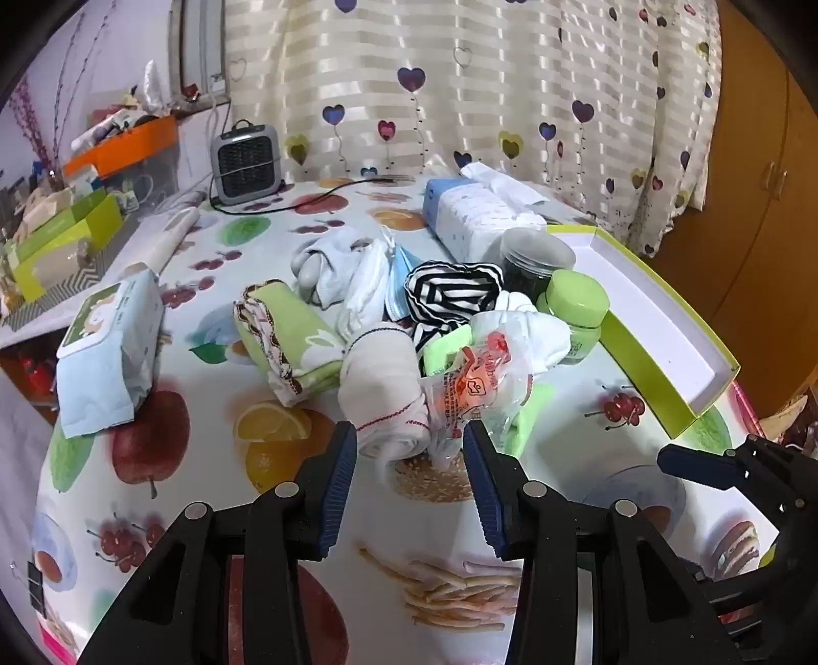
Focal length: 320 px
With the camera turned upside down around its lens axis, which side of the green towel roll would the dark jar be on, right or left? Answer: left
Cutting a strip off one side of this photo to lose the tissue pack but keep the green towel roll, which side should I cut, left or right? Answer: right
